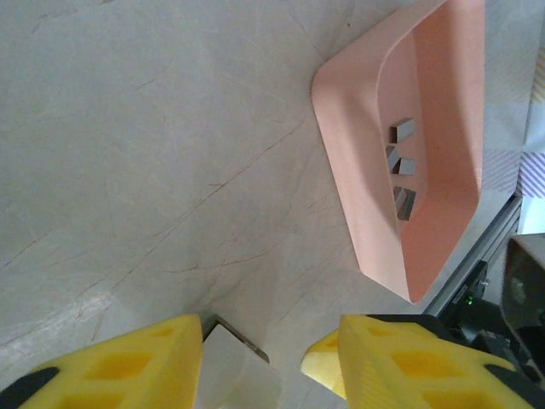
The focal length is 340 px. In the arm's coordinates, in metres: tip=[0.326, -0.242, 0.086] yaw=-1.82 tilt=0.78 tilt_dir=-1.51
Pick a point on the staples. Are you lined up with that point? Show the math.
Staples: at (402, 166)
Going straight down, the gripper lands at: (158, 262)
Error right in the image ≈ 0.197 m
Error up in the image ≈ 0.024 m
Image right, in the arm's axes = (cos(yaw), sin(yaw)) = (cos(-1.82), sin(-1.82)) = (-0.247, -0.969)
Image up, in the arm's axes = (-sin(yaw), cos(yaw)) = (0.969, -0.247)
Move = error right * image right + error up * image up = 0.197 * (-0.247, -0.969) + 0.024 * (0.969, -0.247) = (-0.025, -0.197) m
Goal = tip + move = (0.326, -0.242) + (-0.025, -0.197) = (0.301, -0.439) m
Distance to move = sqrt((-0.025)^2 + (-0.197)^2) = 0.199 m
Lined up (within 0.02 m)? 0.199 >= 0.02, so no
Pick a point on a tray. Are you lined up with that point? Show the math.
Tray: at (341, 153)
Going straight down, the gripper lands at: (158, 262)
Error right in the image ≈ 0.108 m
Error up in the image ≈ 0.039 m
Image right, in the arm's axes = (cos(yaw), sin(yaw)) = (cos(-1.82), sin(-1.82)) = (-0.247, -0.969)
Image up, in the arm's axes = (-sin(yaw), cos(yaw)) = (0.969, -0.247)
Move = error right * image right + error up * image up = 0.108 * (-0.247, -0.969) + 0.039 * (0.969, -0.247) = (0.011, -0.114) m
Goal = tip + move = (0.326, -0.242) + (0.011, -0.114) = (0.337, -0.356) m
Distance to move = sqrt(0.011^2 + (-0.114)^2) = 0.115 m
Lined up (within 0.02 m)? 0.115 >= 0.02, so no
